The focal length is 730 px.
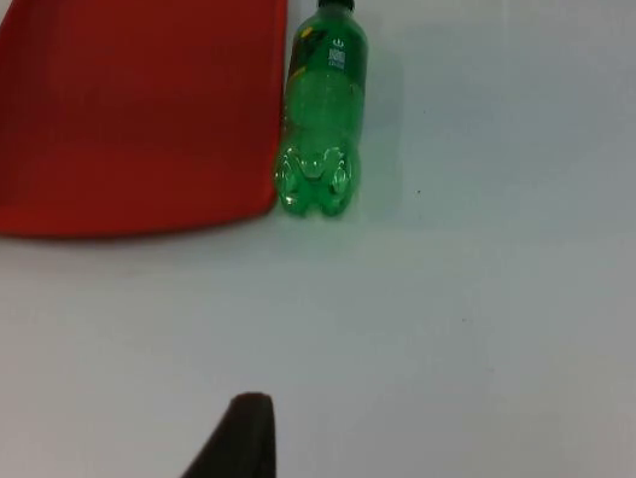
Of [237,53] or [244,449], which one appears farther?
[237,53]

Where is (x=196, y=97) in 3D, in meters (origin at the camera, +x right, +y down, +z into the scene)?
(-0.101, -0.117, 0.606)

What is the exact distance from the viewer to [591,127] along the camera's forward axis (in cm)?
56.3

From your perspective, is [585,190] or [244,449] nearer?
[244,449]

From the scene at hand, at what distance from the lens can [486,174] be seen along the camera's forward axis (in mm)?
536

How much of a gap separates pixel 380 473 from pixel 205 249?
194 mm

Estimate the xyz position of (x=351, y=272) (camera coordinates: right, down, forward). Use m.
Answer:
(0.022, 0.022, 0.484)

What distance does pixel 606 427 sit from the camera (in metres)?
0.408

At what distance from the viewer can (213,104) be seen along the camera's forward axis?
59.8 cm

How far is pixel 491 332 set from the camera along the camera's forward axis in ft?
1.477

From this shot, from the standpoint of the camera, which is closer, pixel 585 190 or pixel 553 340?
pixel 553 340

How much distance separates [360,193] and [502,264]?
0.370 feet

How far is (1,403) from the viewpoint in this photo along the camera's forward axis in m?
0.432

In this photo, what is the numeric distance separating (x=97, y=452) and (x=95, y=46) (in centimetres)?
38.8

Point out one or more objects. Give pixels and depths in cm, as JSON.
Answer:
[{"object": "tray", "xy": [116, 75], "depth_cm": 62.8}, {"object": "bottle", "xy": [322, 111], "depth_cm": 50.7}]

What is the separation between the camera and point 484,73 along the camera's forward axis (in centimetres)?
61.2

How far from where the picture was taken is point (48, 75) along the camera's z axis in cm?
63.2

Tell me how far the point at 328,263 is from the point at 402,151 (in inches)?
4.73
